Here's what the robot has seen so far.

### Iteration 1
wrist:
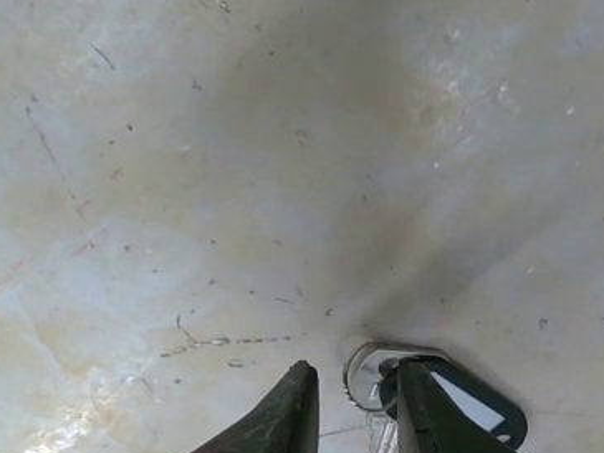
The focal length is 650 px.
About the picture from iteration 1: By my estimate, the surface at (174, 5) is 5.0 inches from the camera.

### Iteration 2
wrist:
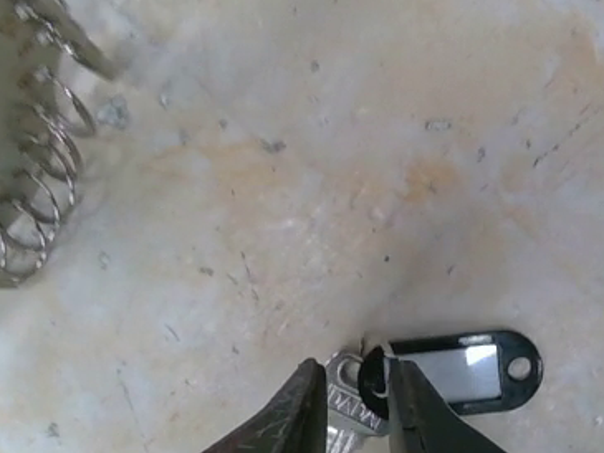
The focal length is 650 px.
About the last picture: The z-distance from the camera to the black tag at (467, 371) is 6.5 inches.

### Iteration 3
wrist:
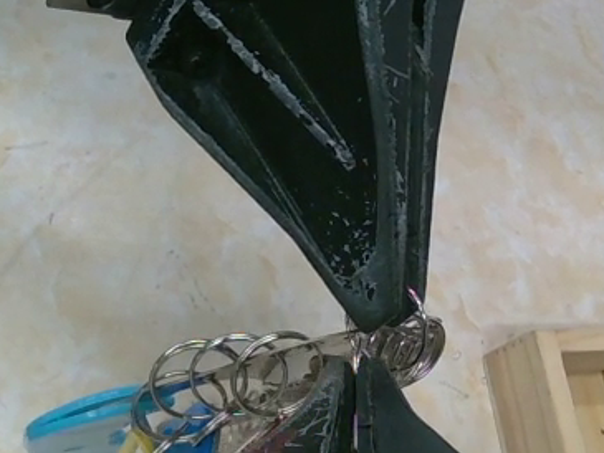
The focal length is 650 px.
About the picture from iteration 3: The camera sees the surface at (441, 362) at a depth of 14.7 inches.
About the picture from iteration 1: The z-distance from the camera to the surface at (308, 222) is 5.7 inches.

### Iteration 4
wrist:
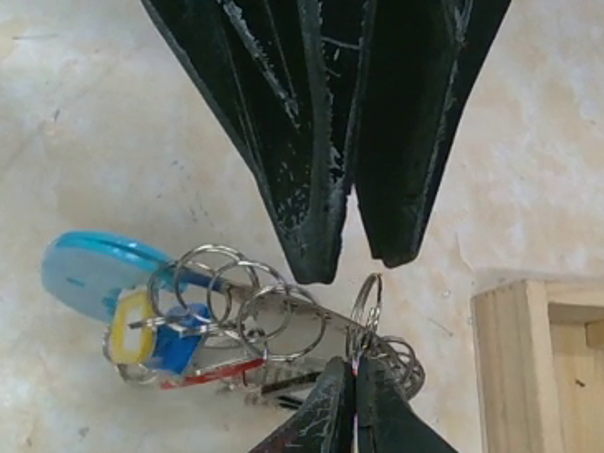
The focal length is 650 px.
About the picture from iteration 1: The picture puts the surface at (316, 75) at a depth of 5.2 inches.
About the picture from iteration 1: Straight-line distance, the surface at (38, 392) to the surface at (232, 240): 2.7 inches.
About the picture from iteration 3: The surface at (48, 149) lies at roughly 13.8 inches from the camera.
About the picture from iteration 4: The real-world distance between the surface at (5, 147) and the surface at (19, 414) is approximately 4.8 inches.
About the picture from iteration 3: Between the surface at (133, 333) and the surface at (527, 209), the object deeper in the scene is the surface at (527, 209).
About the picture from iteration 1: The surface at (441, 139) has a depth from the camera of 5.4 inches.
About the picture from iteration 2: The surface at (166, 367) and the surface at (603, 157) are 5.0 inches apart.
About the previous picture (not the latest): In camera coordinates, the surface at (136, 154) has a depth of 14.4 inches.
